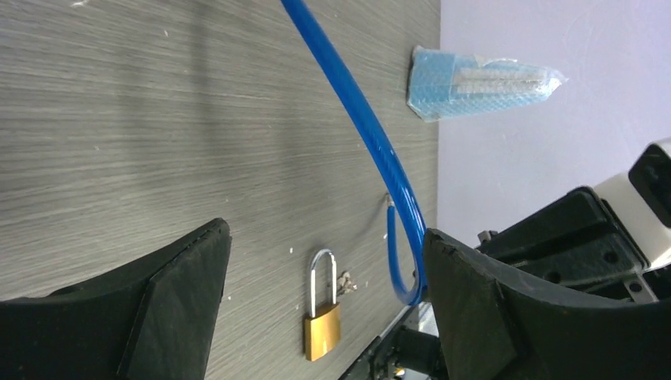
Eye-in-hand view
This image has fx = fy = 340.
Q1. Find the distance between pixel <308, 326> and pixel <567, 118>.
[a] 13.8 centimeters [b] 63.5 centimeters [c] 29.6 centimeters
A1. [b] 63.5 centimeters

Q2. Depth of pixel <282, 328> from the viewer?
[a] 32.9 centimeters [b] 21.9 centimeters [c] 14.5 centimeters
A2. [a] 32.9 centimeters

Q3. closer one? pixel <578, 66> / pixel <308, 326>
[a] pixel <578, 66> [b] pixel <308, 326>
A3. [b] pixel <308, 326>

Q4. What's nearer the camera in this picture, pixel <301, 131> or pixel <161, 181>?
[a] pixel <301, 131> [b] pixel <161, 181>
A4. [b] pixel <161, 181>

